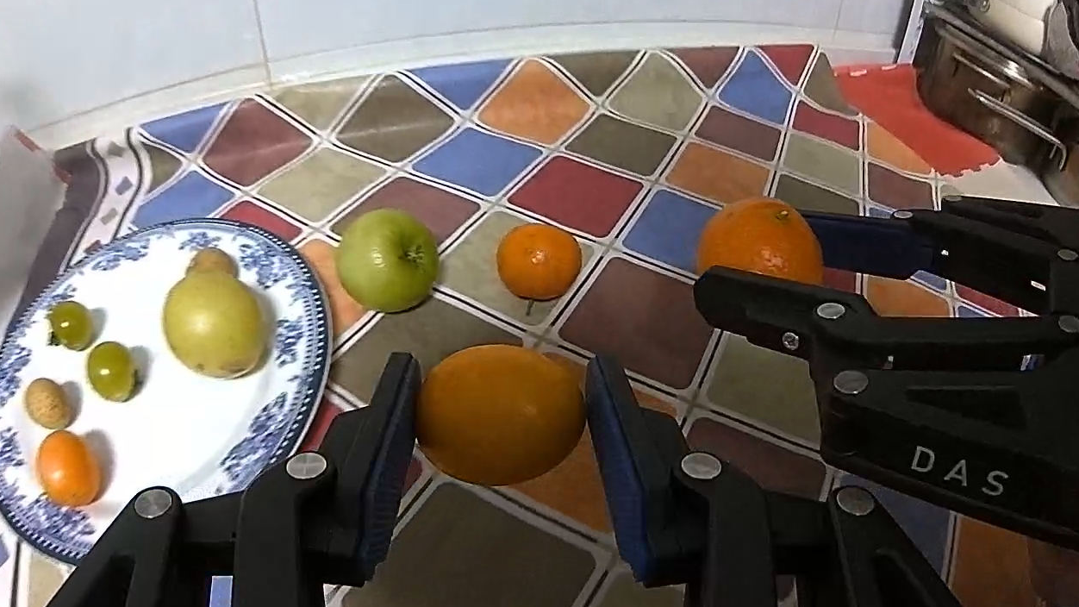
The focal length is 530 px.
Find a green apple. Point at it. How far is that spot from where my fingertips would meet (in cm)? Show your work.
Where the fingertips would meet: at (501, 370), depth: about 13.1 cm
Green apple: at (386, 255), depth: about 23.4 cm
Forward = object depth - fingertip depth = 23.4 - 13.1 = 10.3 cm
Right of the fingertips: about -5.2 cm
Down from the fingertips: about -2.4 cm
Total distance = sqrt(forward^2 + right^2 + down^2) = sqrt(10.3^2 + (-5.2)^2 + (-2.4)^2) = 11.8 cm
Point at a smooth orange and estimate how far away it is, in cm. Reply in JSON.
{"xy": [759, 235], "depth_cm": 14.7}
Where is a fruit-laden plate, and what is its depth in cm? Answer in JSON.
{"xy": [195, 434], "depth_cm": 19.4}
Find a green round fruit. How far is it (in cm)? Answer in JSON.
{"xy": [214, 317], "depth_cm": 20.0}
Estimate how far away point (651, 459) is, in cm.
8.1
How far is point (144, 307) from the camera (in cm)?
25.0
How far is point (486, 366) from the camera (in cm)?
11.0
